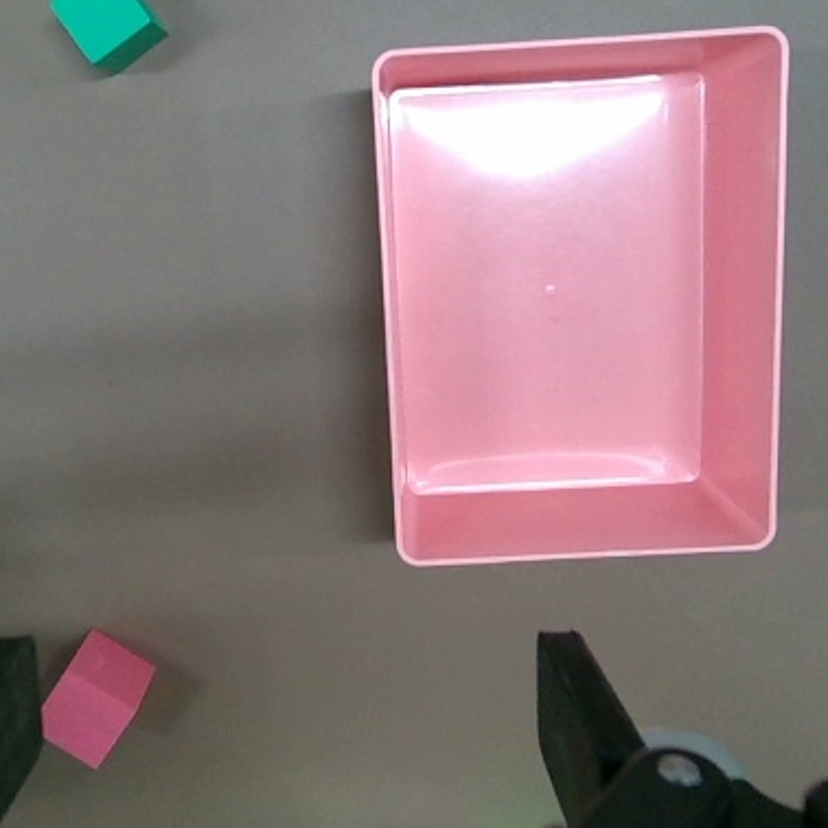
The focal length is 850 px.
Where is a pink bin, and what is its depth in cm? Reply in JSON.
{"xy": [745, 277], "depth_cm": 54.5}
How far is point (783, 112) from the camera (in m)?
0.49
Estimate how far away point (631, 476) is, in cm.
63.3
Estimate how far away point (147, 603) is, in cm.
66.7
